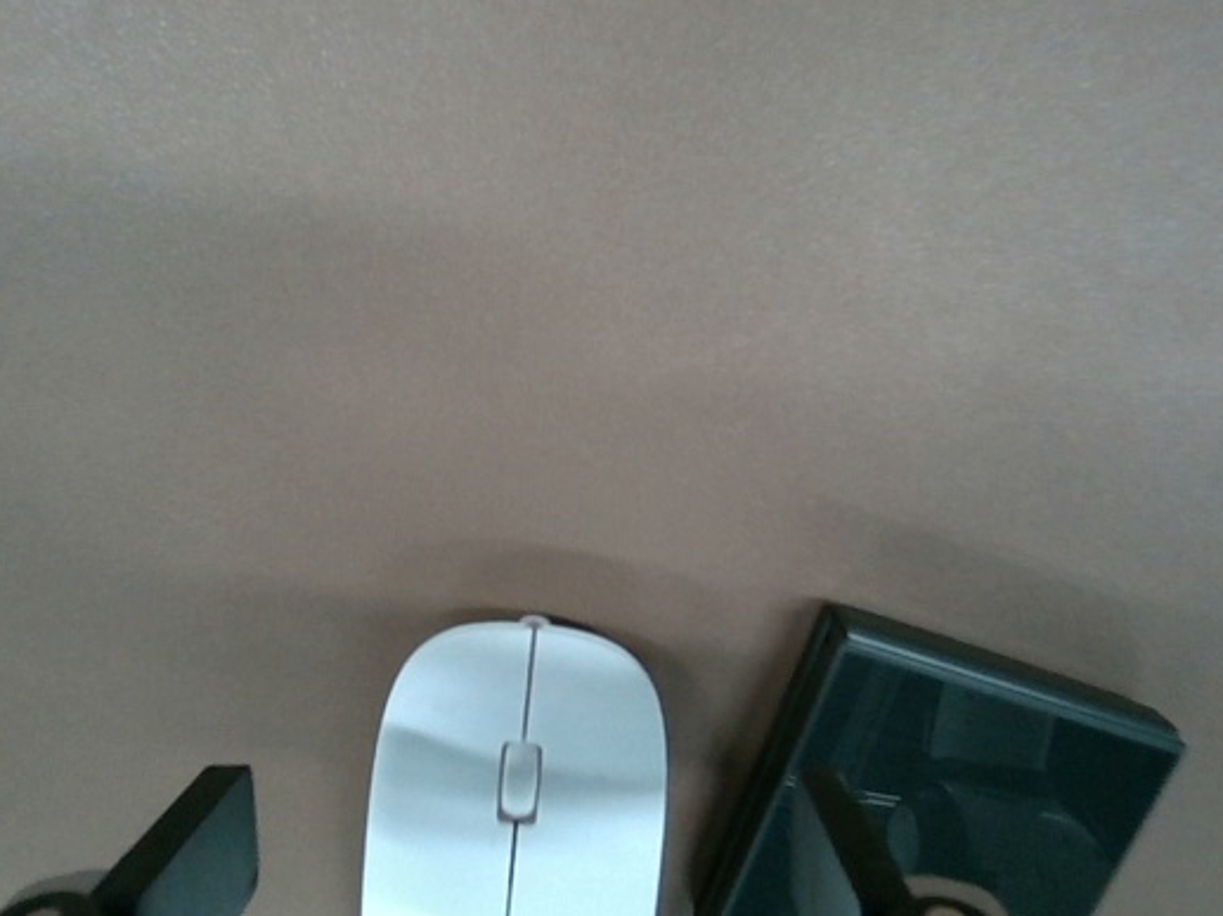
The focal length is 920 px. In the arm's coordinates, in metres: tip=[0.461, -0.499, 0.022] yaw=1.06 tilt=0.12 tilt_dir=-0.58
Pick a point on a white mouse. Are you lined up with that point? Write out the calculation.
White mouse: at (519, 853)
Spot straight below the gripper: (525, 826)
Gap right in the image ≈ -0.001 m
Gap up in the image ≈ -0.005 m
Image right, in the arm's axes = (cos(yaw), sin(yaw)) = (cos(1.06), sin(1.06)) = (0.489, 0.872)
Image up, in the arm's axes = (-sin(yaw), cos(yaw)) = (-0.872, 0.489)
Move = gap right * image right + gap up * image up = -0.001 * (0.489, 0.872) + (-0.005) * (-0.872, 0.489) = (0.004, -0.003) m
New position = tip + move = (0.461, -0.499) + (0.004, -0.003) = (0.465, -0.502) m
Length of the move = sqrt(0.004^2 + (-0.003)^2) = 0.005 m
Lined up (within 0.02 m)? 0.005 < 0.02, so yes
